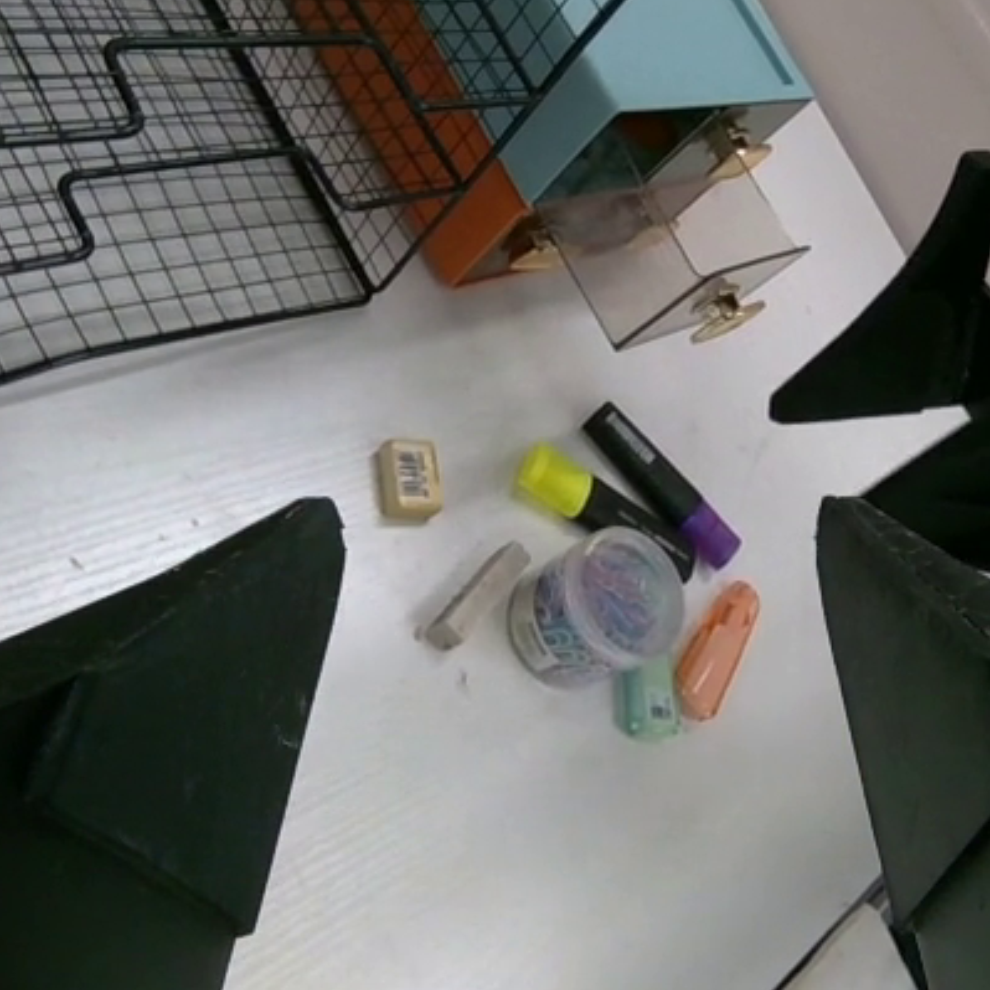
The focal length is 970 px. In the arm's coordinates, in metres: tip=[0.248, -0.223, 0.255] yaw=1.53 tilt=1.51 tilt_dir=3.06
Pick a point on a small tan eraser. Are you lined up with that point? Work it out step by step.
Small tan eraser: at (408, 460)
Where the gripper would land if lowered vertically: (153, 812)
Offset right in the picture ≈ 0.065 m
Offset up in the picture ≈ 0.152 m
Picture right, in the arm's axes = (cos(yaw), sin(yaw)) = (cos(1.53), sin(1.53)) = (0.041, 0.999)
Picture up, in the arm's axes = (-sin(yaw), cos(yaw)) = (-0.999, 0.041)
Move = offset right × picture right + offset up × picture up = 0.065 × (0.041, 0.999) + 0.152 × (-0.999, 0.041) = (-0.149, 0.071) m
Goal = tip + move = (0.248, -0.223) + (-0.149, 0.071) = (0.099, -0.152) m
Length of the move = √((-0.149)² + 0.071²) = 0.165 m
Lined up (within 0.02 m)? 0.165 ≥ 0.02, so no
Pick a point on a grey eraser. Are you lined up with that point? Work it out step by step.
Grey eraser: at (499, 571)
Where the gripper would land if lowered vertically: (153, 812)
Offset right in the picture ≈ 0.111 m
Offset up in the picture ≈ 0.110 m
Picture right, in the arm's axes = (cos(yaw), sin(yaw)) = (cos(1.53), sin(1.53)) = (0.041, 0.999)
Picture up, in the arm's axes = (-sin(yaw), cos(yaw)) = (-0.999, 0.041)
Move = offset right × picture right + offset up × picture up = 0.111 × (0.041, 0.999) + 0.110 × (-0.999, 0.041) = (-0.105, 0.115) m
Goal = tip + move = (0.248, -0.223) + (-0.105, 0.115) = (0.143, -0.108) m
Length of the move = √((-0.105)² + 0.115²) = 0.156 m
Lined up (within 0.02 m)? 0.156 ≥ 0.02, so no
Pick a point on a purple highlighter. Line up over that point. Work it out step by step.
Purple highlighter: at (628, 447)
Where the gripper would land if lowered vertically: (153, 812)
Offset right in the picture ≈ 0.183 m
Offset up in the picture ≈ 0.201 m
Picture right, in the arm's axes = (cos(yaw), sin(yaw)) = (cos(1.53), sin(1.53)) = (0.041, 0.999)
Picture up, in the arm's axes = (-sin(yaw), cos(yaw)) = (-0.999, 0.041)
Move = offset right × picture right + offset up × picture up = 0.183 × (0.041, 0.999) + 0.201 × (-0.999, 0.041) = (-0.193, 0.191) m
Goal = tip + move = (0.248, -0.223) + (-0.193, 0.191) = (0.055, -0.032) m
Length of the move = √((-0.193)² + 0.191²) = 0.272 m
Lined up before the move (within 0.02 m)? 0.272 ≥ 0.02, so no
